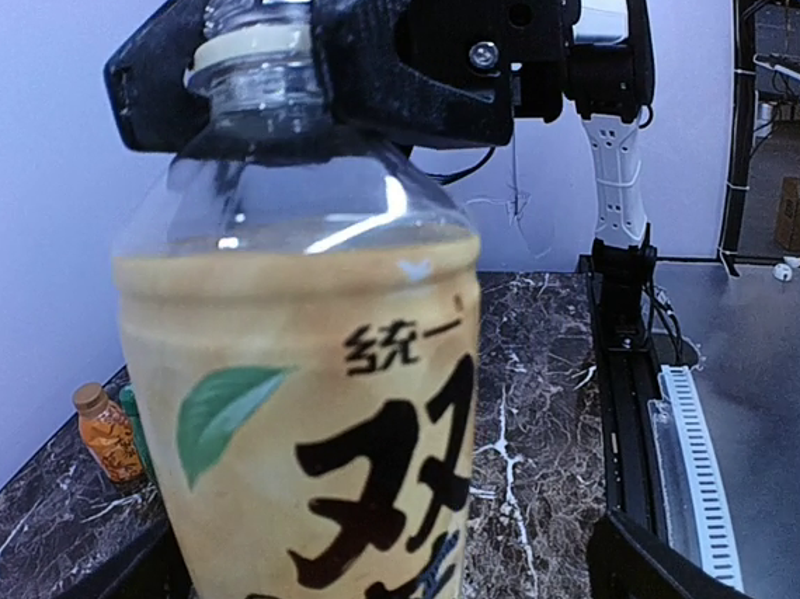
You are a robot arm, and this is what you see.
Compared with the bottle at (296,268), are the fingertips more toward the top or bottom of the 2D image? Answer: Bottom
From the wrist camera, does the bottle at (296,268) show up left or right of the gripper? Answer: Left
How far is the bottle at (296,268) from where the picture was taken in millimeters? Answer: 51 mm
